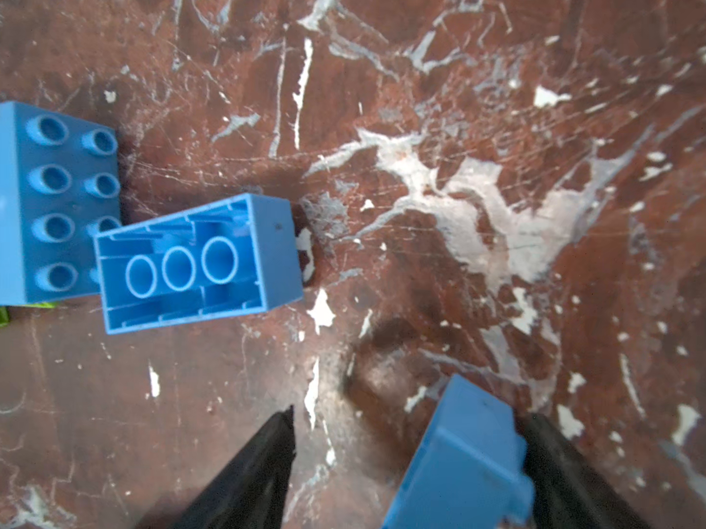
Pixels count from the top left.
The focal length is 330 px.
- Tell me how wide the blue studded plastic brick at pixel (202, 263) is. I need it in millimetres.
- It's about 31 millimetres across.
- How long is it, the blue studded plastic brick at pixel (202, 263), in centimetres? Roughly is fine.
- It comes to about 7 centimetres.
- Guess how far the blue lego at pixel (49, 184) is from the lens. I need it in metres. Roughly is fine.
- It's about 0.12 metres away.
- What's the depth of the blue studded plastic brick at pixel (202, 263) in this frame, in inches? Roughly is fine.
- I'd say 4 inches.
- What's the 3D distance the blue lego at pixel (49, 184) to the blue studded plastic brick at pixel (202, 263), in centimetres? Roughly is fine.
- Estimated: 7 centimetres.
